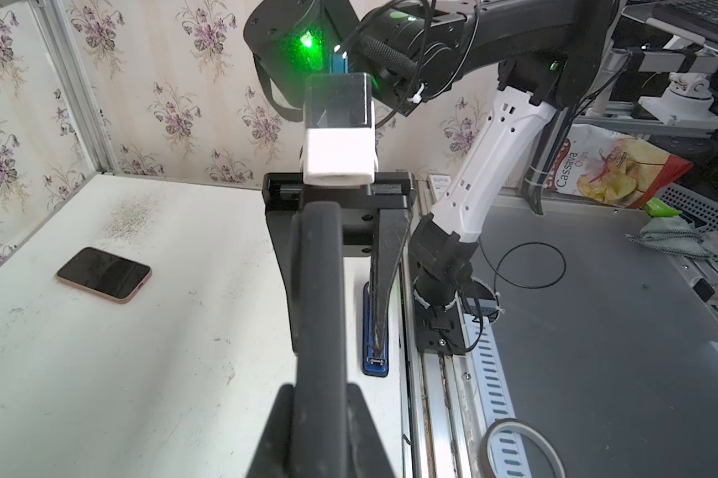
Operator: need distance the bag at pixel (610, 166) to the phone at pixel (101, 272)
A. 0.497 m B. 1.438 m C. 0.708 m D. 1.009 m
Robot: D.
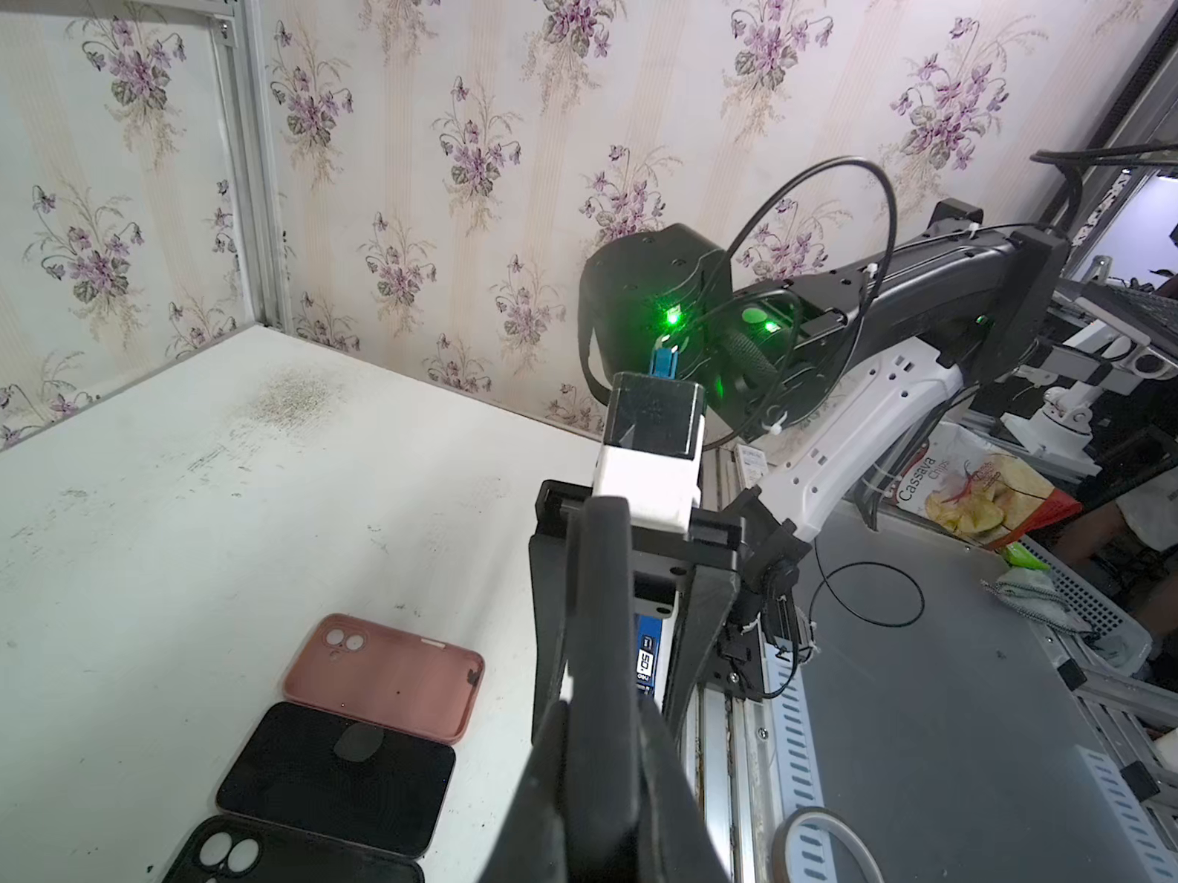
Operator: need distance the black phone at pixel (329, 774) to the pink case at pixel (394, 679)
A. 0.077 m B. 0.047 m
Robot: A.
